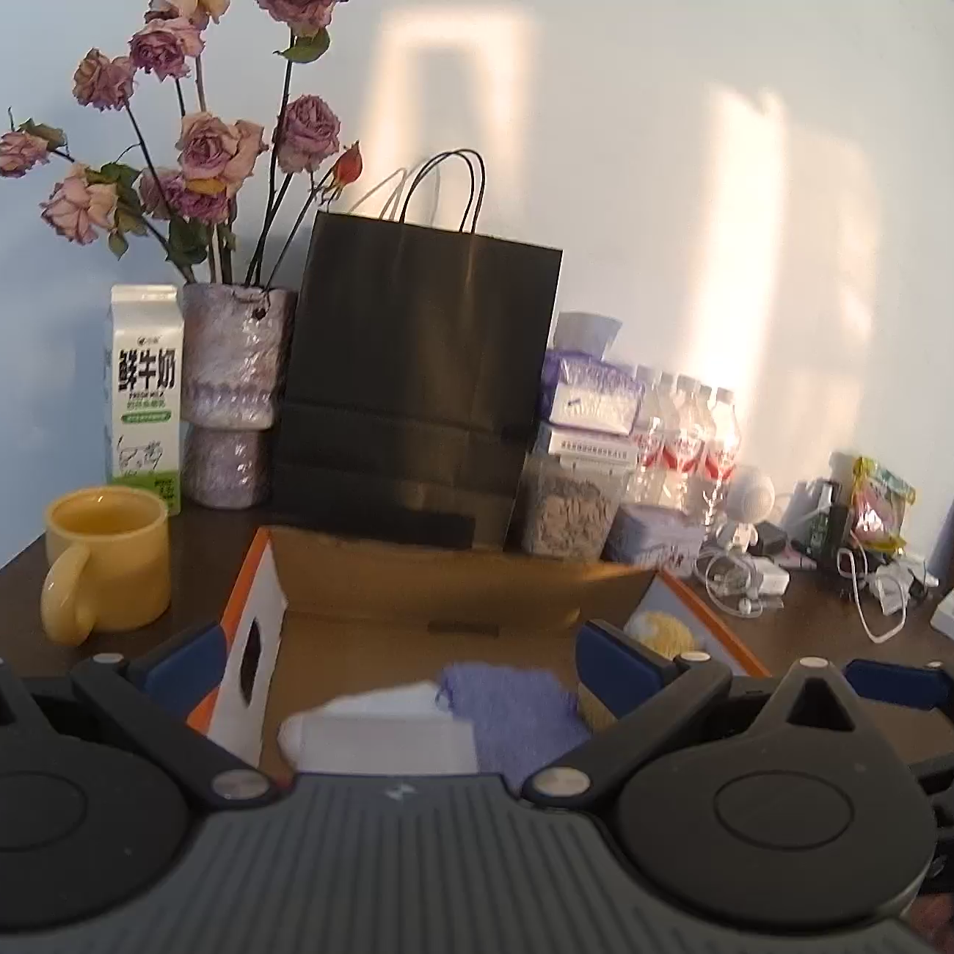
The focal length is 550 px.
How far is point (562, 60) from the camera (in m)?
0.512
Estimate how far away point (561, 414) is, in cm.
52.3
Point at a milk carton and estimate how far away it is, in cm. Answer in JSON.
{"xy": [142, 362], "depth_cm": 47.1}
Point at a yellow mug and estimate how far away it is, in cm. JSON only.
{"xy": [106, 581], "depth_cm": 32.6}
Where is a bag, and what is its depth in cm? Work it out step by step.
Pixel: (407, 415)
Edge pixels: (294, 324), (541, 362)
Size in pixels = √((541 - 294)² + (362 - 324)²) = 250 px
Actual size ≈ 24.9 cm
Distance from the camera = focal length × actual size / size in pixels = 550 × 24.9 / 250 = 54.8 cm
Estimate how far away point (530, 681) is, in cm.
34.8
